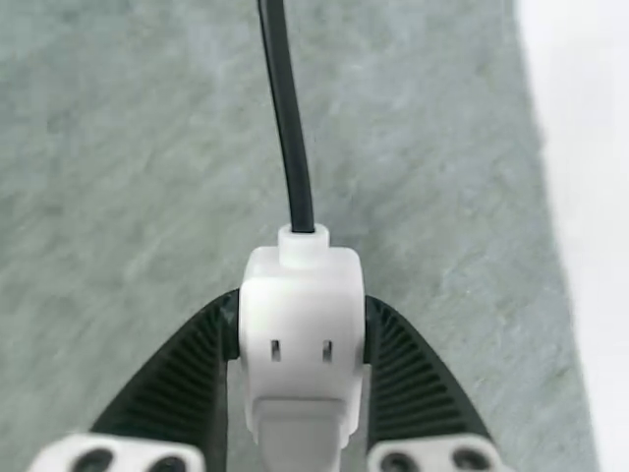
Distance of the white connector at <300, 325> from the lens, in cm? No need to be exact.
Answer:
The camera is 11cm from the white connector at <300, 325>.
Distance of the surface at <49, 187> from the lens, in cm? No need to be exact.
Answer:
The camera is 17cm from the surface at <49, 187>.
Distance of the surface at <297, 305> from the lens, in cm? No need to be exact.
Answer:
The camera is 11cm from the surface at <297, 305>.
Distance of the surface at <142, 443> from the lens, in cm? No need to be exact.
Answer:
The camera is 7cm from the surface at <142, 443>.
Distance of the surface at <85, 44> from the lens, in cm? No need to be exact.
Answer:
The camera is 17cm from the surface at <85, 44>.
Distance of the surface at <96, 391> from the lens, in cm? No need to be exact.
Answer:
The camera is 18cm from the surface at <96, 391>.
